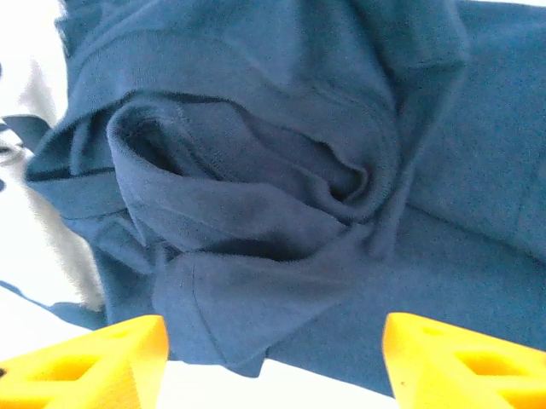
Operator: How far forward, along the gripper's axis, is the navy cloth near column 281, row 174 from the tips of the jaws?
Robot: I'd say 0.071 m.
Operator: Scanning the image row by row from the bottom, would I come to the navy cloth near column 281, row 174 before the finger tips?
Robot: No.
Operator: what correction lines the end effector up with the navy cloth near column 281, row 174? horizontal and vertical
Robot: 0.004 m to the right and 0.020 m up, then it's aligned.
